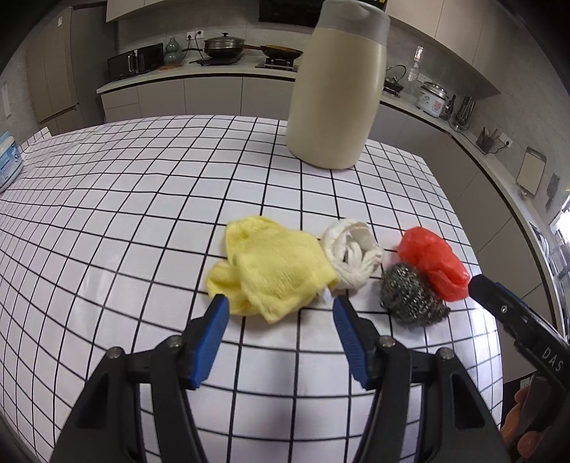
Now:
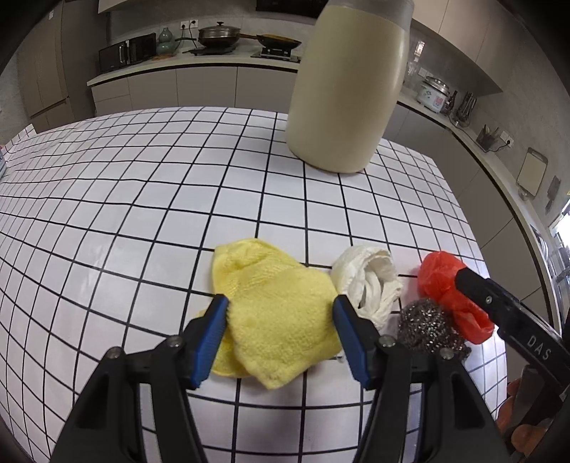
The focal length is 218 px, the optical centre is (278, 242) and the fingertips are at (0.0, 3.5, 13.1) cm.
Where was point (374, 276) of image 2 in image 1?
[357, 244]
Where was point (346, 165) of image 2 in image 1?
[336, 162]
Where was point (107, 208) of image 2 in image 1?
[133, 197]
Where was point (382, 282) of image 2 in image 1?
[364, 250]
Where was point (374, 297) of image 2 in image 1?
[355, 259]
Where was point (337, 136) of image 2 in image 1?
[327, 136]
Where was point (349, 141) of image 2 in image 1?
[338, 140]
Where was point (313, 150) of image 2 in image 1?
[308, 149]
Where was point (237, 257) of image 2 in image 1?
[245, 227]
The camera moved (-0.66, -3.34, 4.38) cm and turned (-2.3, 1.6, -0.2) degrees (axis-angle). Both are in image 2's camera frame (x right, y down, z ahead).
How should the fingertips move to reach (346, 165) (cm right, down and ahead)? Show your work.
In image 1: (336, 162)
Lens distortion: too large to triangulate
Depth by eye ~ 25.0 cm
Right of the camera ~ 8.5 cm
Down from the camera ~ -9.5 cm
From the fingertips = (right, down, depth) - fingertips = (8.5, -9.5, 25.0) - (0.0, 3.5, 13.1) = (8.5, -13.0, 11.9) cm
Would closing now pinch that exact spot? no
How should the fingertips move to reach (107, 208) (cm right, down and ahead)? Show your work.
In image 1: (133, 197)
Lens distortion: too large to triangulate
Depth by eye ~ 18.1 cm
Right of the camera ~ -18.7 cm
Down from the camera ~ -3.7 cm
From the fingertips = (right, down, depth) - fingertips = (-18.7, -3.7, 18.1) - (0.0, 3.5, 13.1) = (-18.7, -7.2, 5.0) cm
Would closing now pinch that exact spot? no
